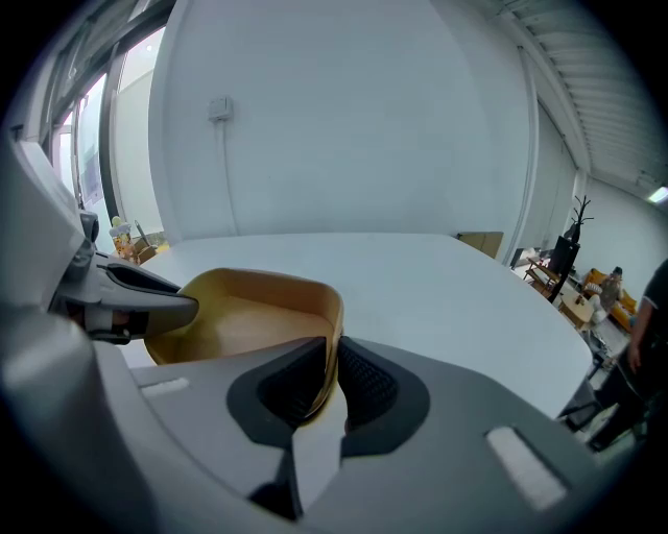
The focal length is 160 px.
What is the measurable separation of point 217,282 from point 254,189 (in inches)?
20.04

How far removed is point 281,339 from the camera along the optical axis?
0.461 ft

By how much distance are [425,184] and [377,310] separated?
640 millimetres

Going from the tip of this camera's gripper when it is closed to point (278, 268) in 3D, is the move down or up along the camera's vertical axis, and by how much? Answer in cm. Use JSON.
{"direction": "up", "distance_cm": 3.9}

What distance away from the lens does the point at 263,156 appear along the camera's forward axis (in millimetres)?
483

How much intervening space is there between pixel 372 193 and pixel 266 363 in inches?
25.30

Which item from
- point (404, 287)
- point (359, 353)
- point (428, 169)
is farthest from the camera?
point (428, 169)

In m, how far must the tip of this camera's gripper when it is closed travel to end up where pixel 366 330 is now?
0.12

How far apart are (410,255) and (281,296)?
36.5 cm

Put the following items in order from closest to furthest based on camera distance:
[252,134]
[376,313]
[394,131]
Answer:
[376,313] < [252,134] < [394,131]

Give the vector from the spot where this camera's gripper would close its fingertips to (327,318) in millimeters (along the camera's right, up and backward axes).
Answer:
(0, -3, -45)

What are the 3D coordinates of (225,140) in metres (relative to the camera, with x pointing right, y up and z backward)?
(-0.401, 0.453, -0.429)

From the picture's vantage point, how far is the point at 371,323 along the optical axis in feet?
0.72

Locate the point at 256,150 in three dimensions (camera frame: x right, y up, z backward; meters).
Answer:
(-0.283, 0.406, -0.469)

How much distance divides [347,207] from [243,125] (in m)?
0.50

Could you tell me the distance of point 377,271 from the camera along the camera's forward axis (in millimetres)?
338

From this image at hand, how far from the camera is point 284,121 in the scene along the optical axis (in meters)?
0.43

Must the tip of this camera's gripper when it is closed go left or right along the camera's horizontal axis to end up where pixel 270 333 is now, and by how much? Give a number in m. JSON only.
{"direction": "left", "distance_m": 0.056}

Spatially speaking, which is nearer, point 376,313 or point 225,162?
point 376,313

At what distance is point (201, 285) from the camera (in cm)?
14.8

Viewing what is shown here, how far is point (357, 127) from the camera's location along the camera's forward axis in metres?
0.47

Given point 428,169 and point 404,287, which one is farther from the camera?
point 428,169

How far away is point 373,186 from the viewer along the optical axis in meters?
0.58

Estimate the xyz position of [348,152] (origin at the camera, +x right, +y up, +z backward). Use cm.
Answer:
(5.0, 40.5, -51.4)

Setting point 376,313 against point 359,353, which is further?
point 376,313

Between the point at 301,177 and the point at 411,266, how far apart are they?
480mm

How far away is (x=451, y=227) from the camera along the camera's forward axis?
27.96 inches
